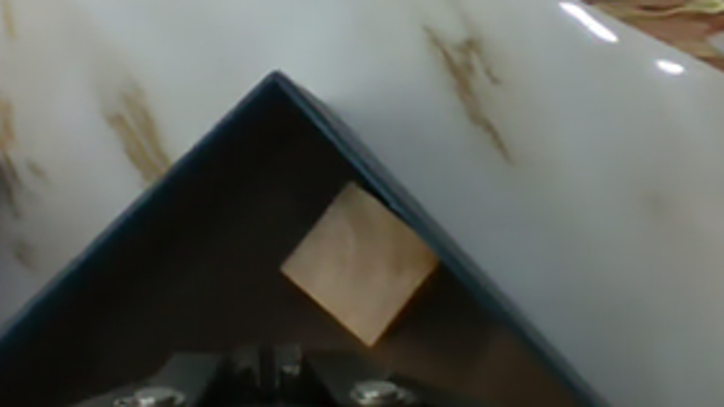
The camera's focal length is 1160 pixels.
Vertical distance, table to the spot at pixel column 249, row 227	0 millimetres.
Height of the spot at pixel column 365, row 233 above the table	32 millimetres.
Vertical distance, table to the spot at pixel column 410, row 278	33 millimetres.
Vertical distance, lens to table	332 millimetres.
